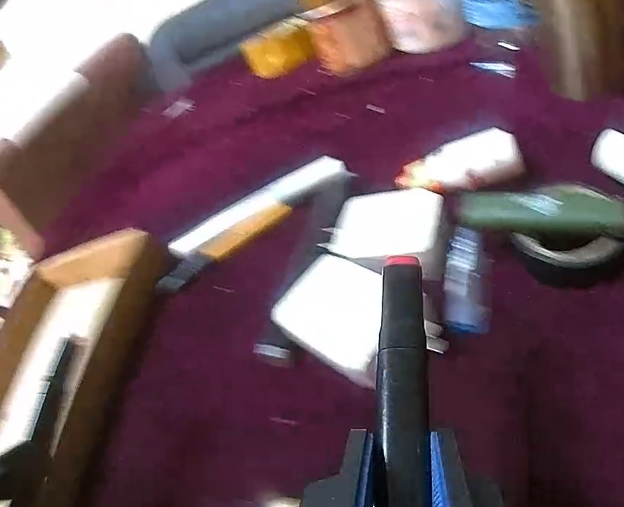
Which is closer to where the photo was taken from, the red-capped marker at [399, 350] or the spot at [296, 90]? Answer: red-capped marker at [399, 350]
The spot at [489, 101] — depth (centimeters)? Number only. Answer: 32.2
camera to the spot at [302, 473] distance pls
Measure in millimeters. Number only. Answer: 185
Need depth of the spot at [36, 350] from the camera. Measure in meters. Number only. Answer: 0.399
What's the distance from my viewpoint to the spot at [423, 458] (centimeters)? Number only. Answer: 10.9
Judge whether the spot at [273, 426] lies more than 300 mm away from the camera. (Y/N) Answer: N.
